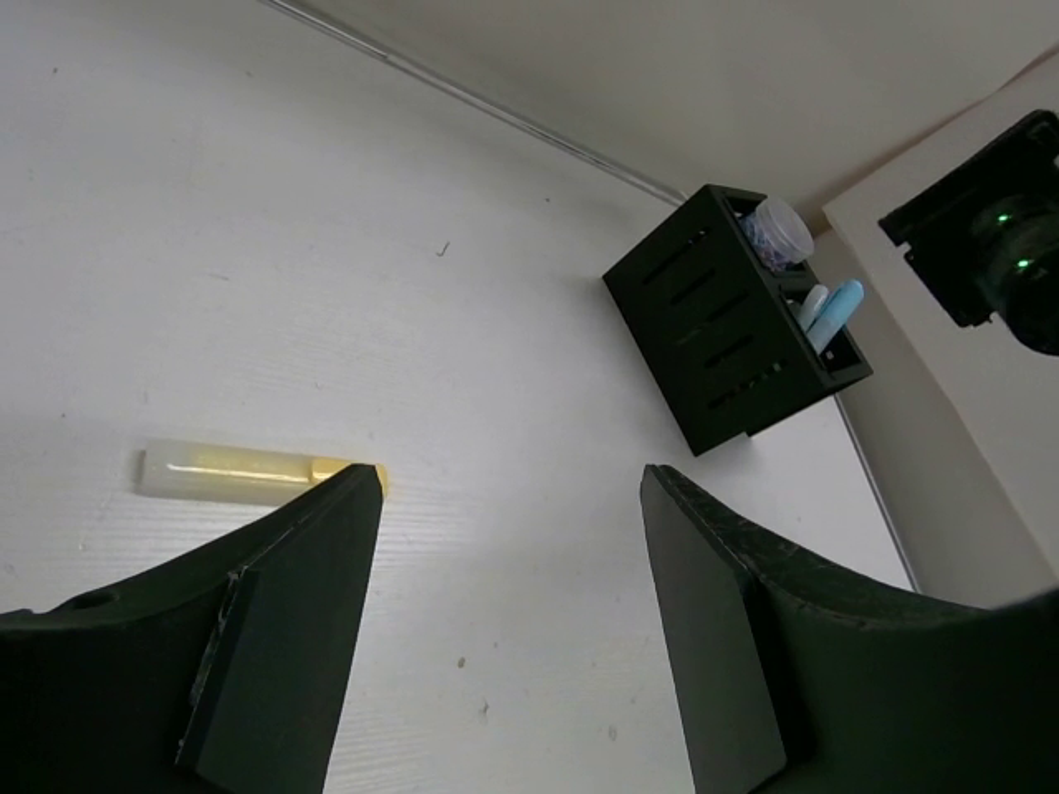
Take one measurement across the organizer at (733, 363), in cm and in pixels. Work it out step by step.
Actual size ≈ 18.8 cm
Opposite edges: (677, 211), (785, 417)
Apparent size = √((785 - 677)² + (417 - 211)²) = 233 px
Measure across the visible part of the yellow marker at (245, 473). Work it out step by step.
Actual size ≈ 2.6 cm
Opposite edges: (243, 502), (248, 449)
Apparent size = √((248 - 243)² + (502 - 449)²) = 53 px
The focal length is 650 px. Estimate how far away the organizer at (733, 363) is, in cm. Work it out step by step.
Depth = focal length × actual size / apparent size = 650 × 18.8 / 233 = 52.4 cm
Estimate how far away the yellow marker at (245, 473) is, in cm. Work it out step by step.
Depth = focal length × actual size / apparent size = 650 × 2.6 / 53 = 31.9 cm
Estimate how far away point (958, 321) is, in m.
0.347
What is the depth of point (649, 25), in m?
0.602
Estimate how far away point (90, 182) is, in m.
0.340
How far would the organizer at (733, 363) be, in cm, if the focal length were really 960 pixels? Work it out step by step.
Depth = focal length × actual size / apparent size = 960 × 18.8 / 233 = 77.5 cm
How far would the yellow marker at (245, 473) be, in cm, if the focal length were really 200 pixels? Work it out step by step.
Depth = focal length × actual size / apparent size = 200 × 2.6 / 53 = 9.8 cm
